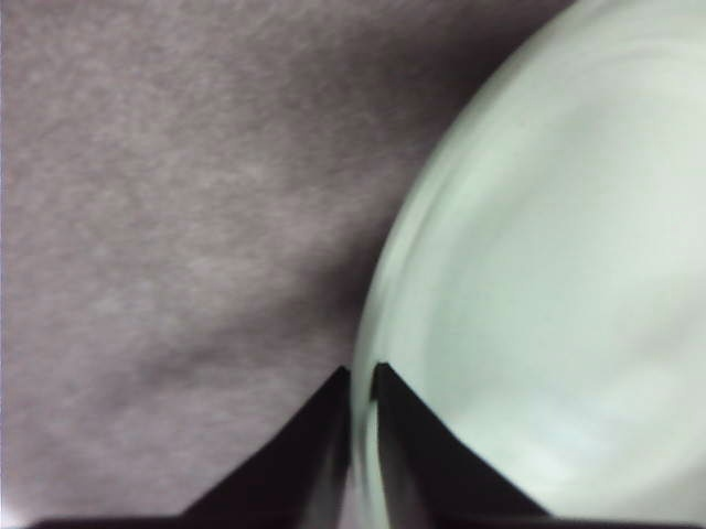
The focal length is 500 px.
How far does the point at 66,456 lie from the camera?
0.456 ft

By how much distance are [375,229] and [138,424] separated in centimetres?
8.6

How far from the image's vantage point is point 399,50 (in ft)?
0.411

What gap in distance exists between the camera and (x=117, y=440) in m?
0.141

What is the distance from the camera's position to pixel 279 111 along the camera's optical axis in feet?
0.407

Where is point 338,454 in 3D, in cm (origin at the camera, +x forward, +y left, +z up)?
(9.5, 0.5, -3.6)

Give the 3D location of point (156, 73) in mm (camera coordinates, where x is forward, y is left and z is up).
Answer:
(116, 48, 44)

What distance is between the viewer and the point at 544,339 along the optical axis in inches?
6.09

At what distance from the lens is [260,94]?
0.401ft

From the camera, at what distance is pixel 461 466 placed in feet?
0.260

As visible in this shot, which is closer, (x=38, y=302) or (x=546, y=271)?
(x=38, y=302)

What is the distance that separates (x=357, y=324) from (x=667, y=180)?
10.3cm

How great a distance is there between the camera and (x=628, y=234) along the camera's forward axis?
15.3cm

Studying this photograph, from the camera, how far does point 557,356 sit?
0.517 ft

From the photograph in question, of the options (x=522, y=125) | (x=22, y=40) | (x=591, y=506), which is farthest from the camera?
(x=591, y=506)

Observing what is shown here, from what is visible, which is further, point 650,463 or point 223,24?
point 650,463

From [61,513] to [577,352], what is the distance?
0.162 m

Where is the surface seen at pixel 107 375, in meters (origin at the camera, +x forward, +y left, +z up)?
(0.135, 0.068, -0.030)

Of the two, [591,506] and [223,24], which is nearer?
[223,24]

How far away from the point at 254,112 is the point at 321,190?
0.083 ft

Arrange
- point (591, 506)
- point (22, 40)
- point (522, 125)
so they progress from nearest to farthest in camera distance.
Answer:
point (22, 40) → point (522, 125) → point (591, 506)

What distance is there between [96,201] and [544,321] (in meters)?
0.128

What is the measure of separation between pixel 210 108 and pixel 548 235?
0.099 m
